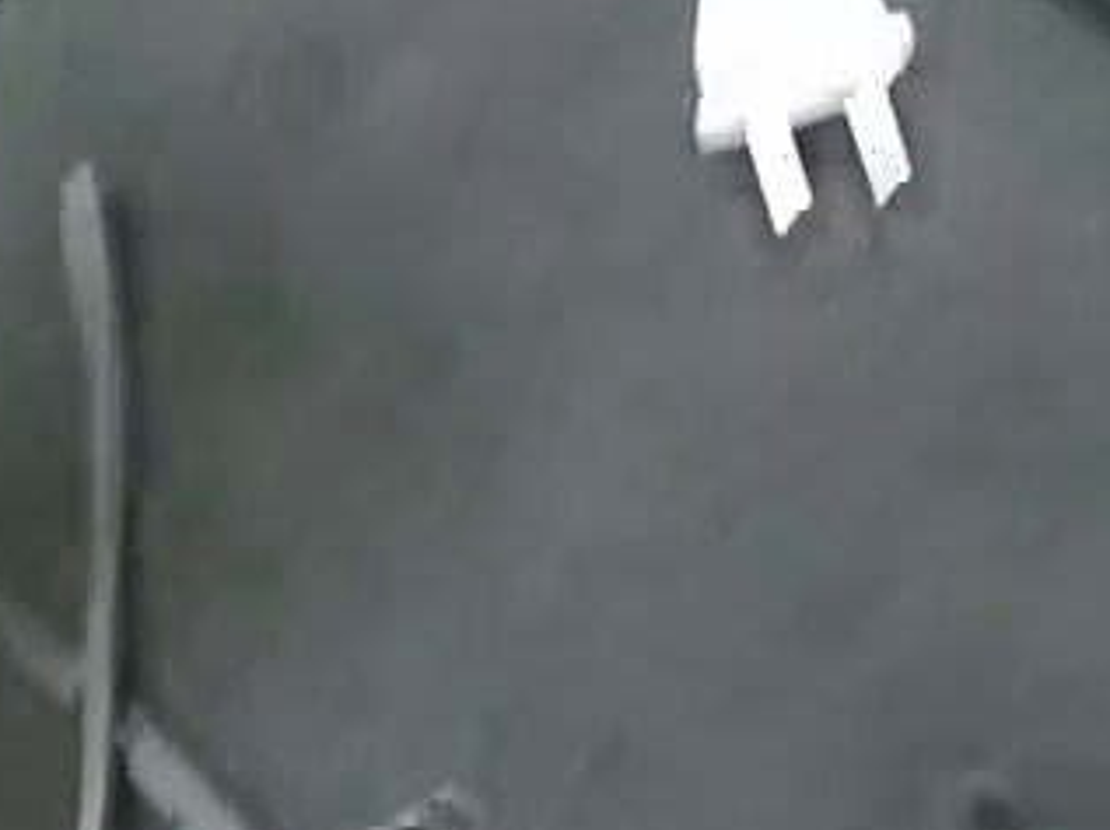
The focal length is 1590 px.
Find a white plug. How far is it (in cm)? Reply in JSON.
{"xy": [803, 43], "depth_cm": 19.3}
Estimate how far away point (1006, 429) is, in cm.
20.3
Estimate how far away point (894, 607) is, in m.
0.203
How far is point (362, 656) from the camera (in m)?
0.202
